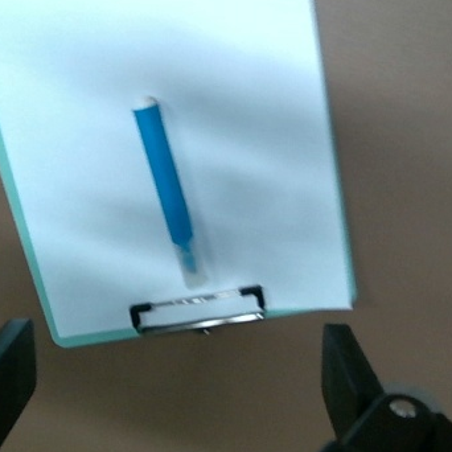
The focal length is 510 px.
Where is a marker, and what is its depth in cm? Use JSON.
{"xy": [164, 181], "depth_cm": 32.8}
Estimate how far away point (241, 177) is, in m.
0.337
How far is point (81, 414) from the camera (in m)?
0.392
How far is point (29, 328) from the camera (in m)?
0.151
